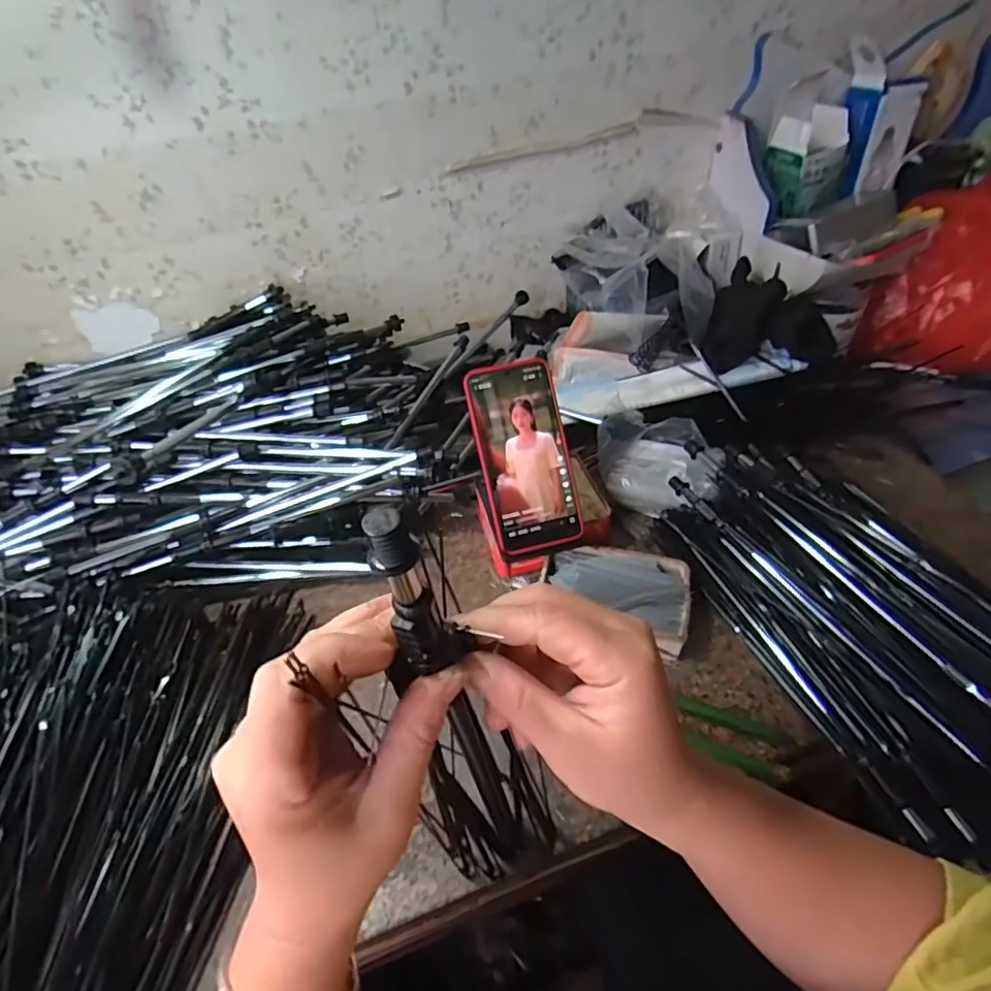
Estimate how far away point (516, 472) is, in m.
0.508
